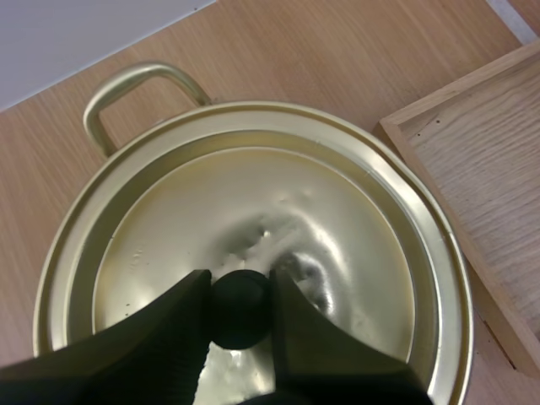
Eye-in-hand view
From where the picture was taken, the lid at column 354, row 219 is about 0.14 m away.
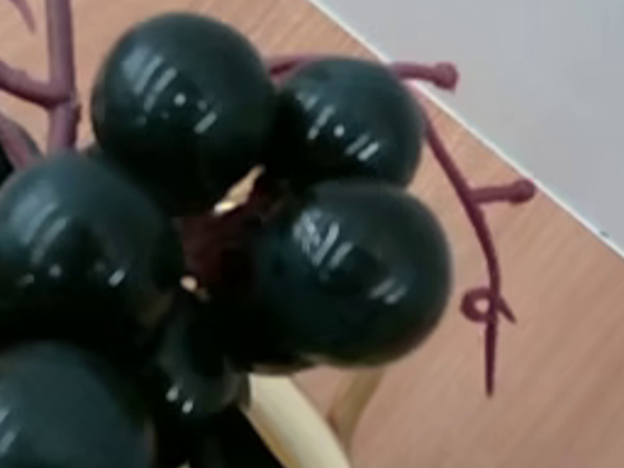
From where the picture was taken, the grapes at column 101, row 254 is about 0.09 m away.
